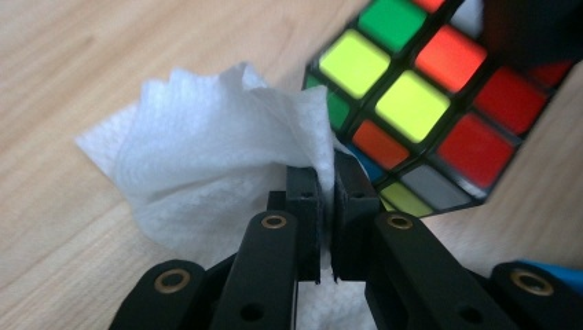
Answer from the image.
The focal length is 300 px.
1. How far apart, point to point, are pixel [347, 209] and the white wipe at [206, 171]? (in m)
Looks like 0.055 metres.
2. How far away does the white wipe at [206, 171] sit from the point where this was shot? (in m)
0.102 metres, roughly.
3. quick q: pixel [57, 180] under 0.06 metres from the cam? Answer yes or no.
No.
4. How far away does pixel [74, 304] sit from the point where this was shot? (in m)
About 0.109 metres from the camera.
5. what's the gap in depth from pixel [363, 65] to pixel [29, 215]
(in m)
Pixel [29, 215] sits 0.039 metres further back.
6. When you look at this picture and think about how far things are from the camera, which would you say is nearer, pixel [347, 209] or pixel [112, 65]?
I'd say pixel [347, 209].
